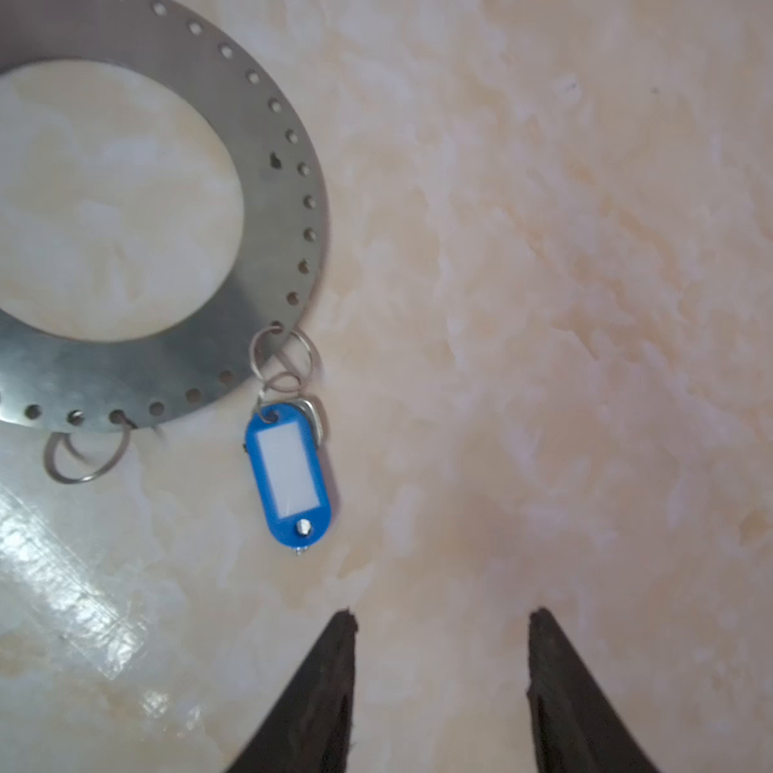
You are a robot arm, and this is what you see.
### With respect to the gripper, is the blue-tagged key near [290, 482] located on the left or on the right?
My answer: left.

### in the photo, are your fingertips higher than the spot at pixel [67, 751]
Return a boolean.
True.

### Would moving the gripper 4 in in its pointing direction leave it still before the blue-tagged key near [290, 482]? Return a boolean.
false

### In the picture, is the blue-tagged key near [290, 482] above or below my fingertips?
In the picture, the blue-tagged key near [290, 482] is above the fingertips.

